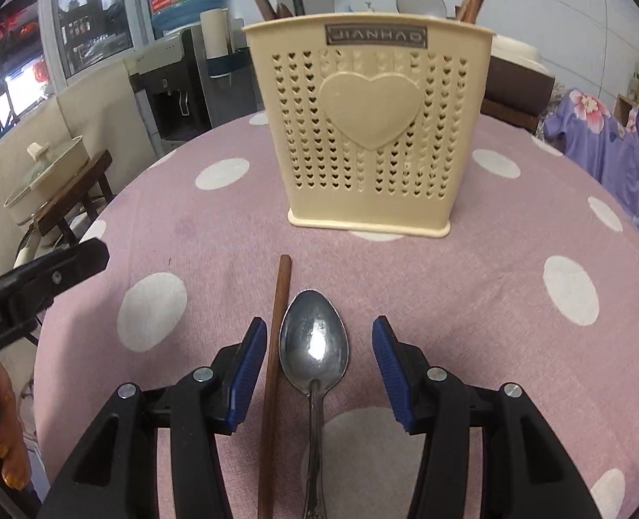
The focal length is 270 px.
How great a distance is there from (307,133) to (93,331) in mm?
231

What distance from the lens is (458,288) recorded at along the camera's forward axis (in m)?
0.165

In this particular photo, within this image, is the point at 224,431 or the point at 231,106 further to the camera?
the point at 231,106

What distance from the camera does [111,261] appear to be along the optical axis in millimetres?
215

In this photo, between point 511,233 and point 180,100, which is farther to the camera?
point 180,100

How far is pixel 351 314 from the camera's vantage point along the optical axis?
162 millimetres

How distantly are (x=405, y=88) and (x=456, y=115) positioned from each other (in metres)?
0.034

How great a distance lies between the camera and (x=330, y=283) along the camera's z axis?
0.179 m

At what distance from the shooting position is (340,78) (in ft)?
0.402

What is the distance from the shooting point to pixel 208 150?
35.8 centimetres

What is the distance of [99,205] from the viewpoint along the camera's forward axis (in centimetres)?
48.8

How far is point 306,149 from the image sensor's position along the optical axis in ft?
0.555

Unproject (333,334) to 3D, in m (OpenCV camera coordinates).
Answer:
(0.007, 0.039, 0.137)

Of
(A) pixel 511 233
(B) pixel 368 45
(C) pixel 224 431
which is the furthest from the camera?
(A) pixel 511 233

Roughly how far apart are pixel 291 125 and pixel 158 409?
162mm

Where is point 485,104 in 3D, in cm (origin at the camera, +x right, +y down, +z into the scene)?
(42.0, -38.8, 49.8)

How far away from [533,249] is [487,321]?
0.097 meters

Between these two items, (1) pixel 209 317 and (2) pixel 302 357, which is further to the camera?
(1) pixel 209 317

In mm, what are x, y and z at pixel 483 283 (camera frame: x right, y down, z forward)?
(116, 17, 164)

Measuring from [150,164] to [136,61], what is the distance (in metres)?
0.453

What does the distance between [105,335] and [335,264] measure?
0.194 m

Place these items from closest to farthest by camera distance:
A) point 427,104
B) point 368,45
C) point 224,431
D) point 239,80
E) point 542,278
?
point 224,431 → point 368,45 → point 427,104 → point 542,278 → point 239,80

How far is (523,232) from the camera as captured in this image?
0.193 m
